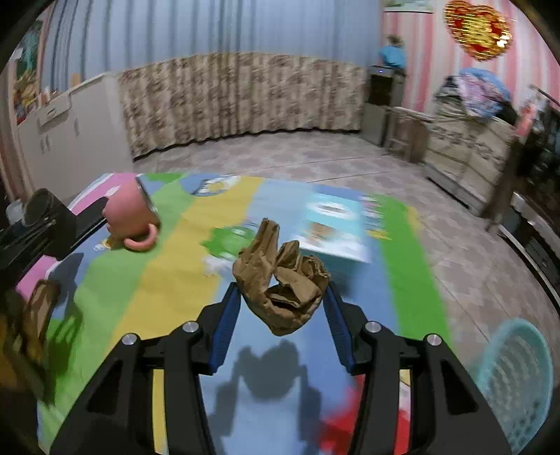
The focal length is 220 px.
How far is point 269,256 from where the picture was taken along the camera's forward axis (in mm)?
110

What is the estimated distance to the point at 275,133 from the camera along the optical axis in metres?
2.346

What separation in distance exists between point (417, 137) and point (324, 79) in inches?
49.53

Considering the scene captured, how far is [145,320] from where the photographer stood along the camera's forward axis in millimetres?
175

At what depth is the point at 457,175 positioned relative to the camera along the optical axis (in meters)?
1.334

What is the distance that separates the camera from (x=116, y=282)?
20.4 cm

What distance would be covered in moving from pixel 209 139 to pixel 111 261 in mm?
2247

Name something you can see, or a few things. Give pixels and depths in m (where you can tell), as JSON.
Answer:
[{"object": "teal perforated basket", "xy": [518, 382]}, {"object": "worktop", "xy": [175, 280], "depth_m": 0.219}]

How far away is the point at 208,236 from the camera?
0.275 m

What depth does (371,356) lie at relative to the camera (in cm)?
6.1

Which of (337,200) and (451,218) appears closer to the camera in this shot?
(337,200)

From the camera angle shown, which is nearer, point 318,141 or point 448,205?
point 448,205

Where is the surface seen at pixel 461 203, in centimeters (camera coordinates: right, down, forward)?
(161.3, -23.0, 140.6)

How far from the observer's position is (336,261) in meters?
0.207

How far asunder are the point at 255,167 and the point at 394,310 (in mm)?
1527

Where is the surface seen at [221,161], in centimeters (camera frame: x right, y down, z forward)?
(-48.1, -55.7, 165.6)

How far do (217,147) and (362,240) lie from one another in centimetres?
203.6

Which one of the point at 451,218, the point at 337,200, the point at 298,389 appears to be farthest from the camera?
the point at 451,218
